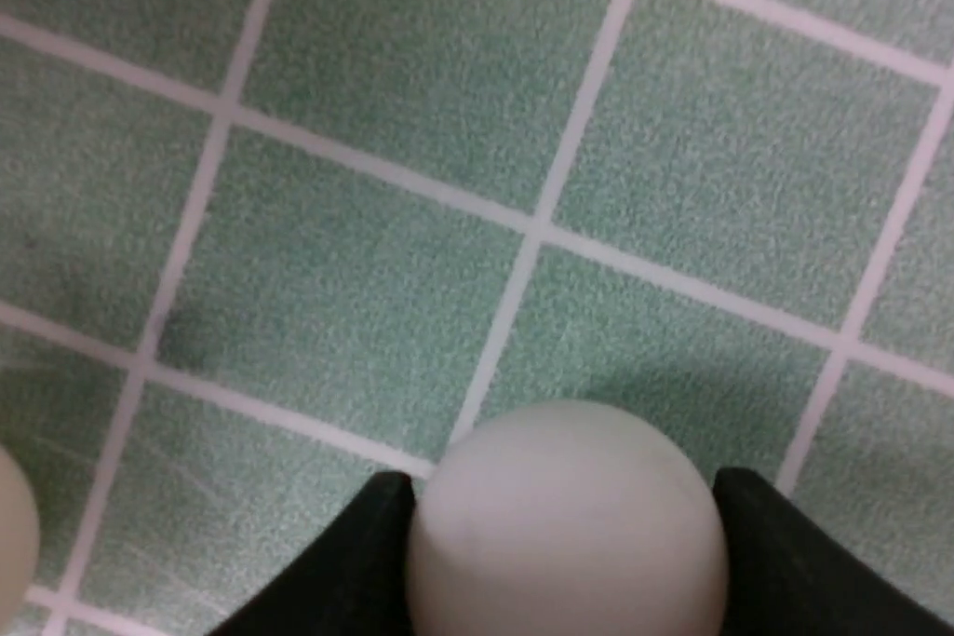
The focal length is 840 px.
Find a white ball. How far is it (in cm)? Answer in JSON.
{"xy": [567, 546], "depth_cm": 9.0}
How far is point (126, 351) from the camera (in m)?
0.12
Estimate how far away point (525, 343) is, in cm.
12.2
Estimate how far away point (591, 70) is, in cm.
12.0
